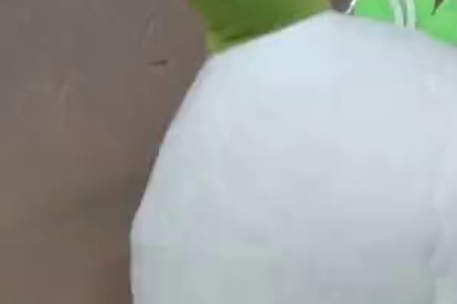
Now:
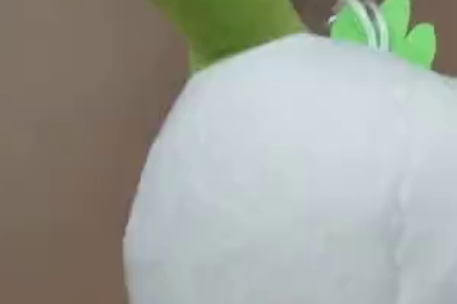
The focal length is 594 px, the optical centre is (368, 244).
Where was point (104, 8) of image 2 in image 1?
[184, 2]
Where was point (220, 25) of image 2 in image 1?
moved
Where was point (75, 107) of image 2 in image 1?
[110, 167]
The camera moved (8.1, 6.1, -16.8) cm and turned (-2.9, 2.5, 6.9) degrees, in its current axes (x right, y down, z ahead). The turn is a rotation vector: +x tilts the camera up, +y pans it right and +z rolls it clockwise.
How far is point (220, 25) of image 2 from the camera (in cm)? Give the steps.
Match in image 1: it moved, so can't triangulate
Depth by eye ~ 12.7 cm
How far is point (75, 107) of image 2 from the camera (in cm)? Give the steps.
Match in image 1: (110, 167)
Lens distortion: small
Corrected for the turn = (110, 167) rotated by (2.9, -2.5, -6.9) degrees = (67, 168)
Shift in y = 168 - 107 = 61 px
Pixels from centre = 168 - 244 = -76 px
Depth = (focal length * move down - pixels from centre * move ahead) / shift = (594 * 6.1 - (-76) * (-16.8)) / 61 = (3623.4 - 1276.8) / 61 = 2346.6 / 61 = 38.5 cm
